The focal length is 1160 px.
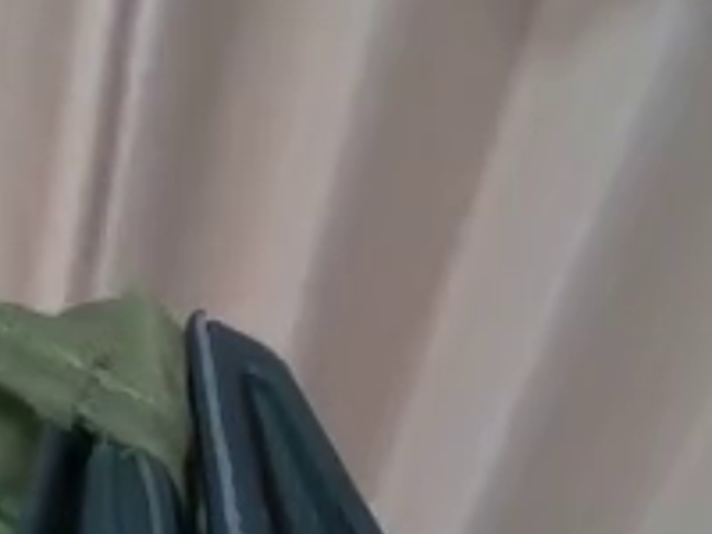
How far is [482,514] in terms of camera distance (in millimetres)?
892

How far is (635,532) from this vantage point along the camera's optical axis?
849mm

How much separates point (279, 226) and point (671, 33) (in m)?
0.28

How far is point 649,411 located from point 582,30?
0.25m

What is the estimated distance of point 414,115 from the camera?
779 mm

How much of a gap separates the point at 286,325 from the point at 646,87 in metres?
0.29

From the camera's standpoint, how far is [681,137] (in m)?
0.73

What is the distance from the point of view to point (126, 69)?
847mm

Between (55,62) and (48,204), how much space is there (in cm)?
12.3

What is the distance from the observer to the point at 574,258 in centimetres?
78.4

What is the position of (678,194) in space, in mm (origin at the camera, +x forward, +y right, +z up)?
(743, 182, 39)

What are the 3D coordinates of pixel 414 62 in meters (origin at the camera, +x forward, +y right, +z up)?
(0.765, 0.032, 0.125)

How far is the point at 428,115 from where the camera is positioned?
30.59 inches

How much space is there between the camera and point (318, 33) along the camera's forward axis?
2.579ft

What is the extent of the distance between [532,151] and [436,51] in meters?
0.09

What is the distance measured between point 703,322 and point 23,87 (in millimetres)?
524

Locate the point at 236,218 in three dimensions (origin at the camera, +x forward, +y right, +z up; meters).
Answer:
(0.871, -0.090, 0.035)

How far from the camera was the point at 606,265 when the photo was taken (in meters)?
0.78
